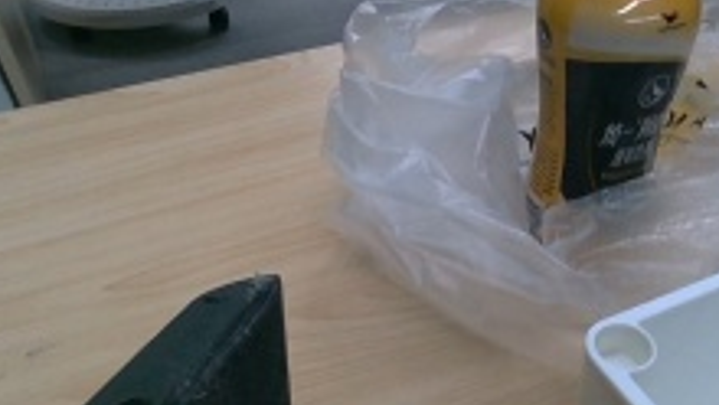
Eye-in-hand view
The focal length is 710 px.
Taking depth into account, what's the distance between the spot at (x=419, y=145) and the spot at (x=495, y=93)? 5.0 cm
Is the spot at (x=606, y=76) nearer the camera than the spot at (x=495, y=93) is? Write 1 for yes and 0 for no. 1
Depth reading at the spot at (x=351, y=351)? 29.0 cm
The spot at (x=89, y=164): less than 30 cm from camera? Write 1 for yes and 0 for no. 0
